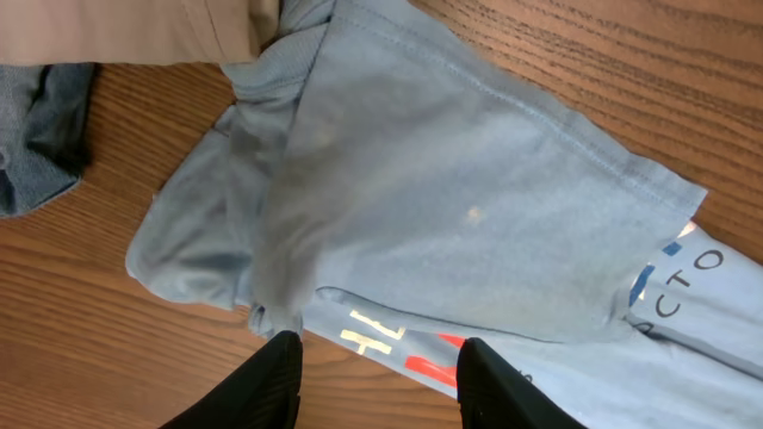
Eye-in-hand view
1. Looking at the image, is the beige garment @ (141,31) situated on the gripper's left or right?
Left, I think.
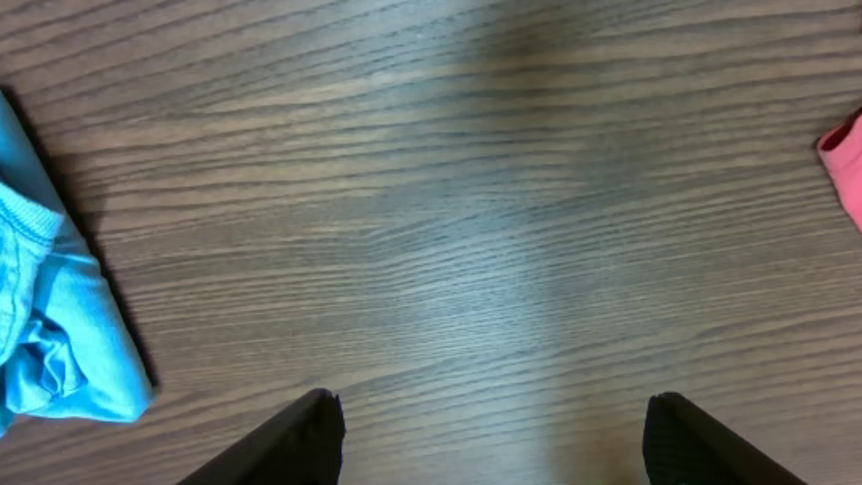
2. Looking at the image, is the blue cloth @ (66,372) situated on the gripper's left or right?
Left, I think.
